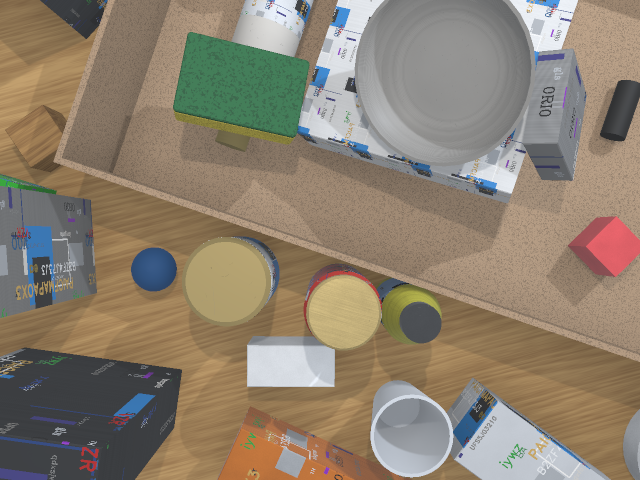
<question>The jar at pixel x=342, y=307 — depth? Answer in centimetres. A rough figure will do. Use a full sentence.</question>
<answer>From where the picture was taken, the jar at pixel x=342, y=307 is about 45 centimeters away.</answer>
<question>distance from the cube at pixel x=39, y=137 to the box at pixel x=289, y=362? Answer in centimetres. A rough figure will do. Use a full sentence.</question>
<answer>The Euclidean distance from the cube at pixel x=39, y=137 to the box at pixel x=289, y=362 measures 31 centimeters.</answer>
<question>Estimate depth: the cube at pixel x=39, y=137. Answer in centimetres. A rough figure will do. Use a full sentence.</question>
<answer>The distance between the camera and the cube at pixel x=39, y=137 comes out to 55 centimeters.</answer>
<question>i need the depth for the box at pixel x=289, y=362
Answer in centimetres. A rough figure will do. Use a full sentence.</question>
<answer>From the viewpoint of this photo, the box at pixel x=289, y=362 is 55 centimeters away.</answer>
<question>Distance of the block at pixel x=606, y=246 from the lens? Answer in centimetres. A rough figure will do. Use a full sentence.</question>
<answer>The distance from the camera to the block at pixel x=606, y=246 is 55 centimeters.</answer>
<question>Distance of the spot at pixel x=443, y=442 from the lens? Answer in centimetres. A rough figure will do. Use a full sentence.</question>
<answer>The spot at pixel x=443, y=442 appears at a camera distance of 52 centimeters.</answer>
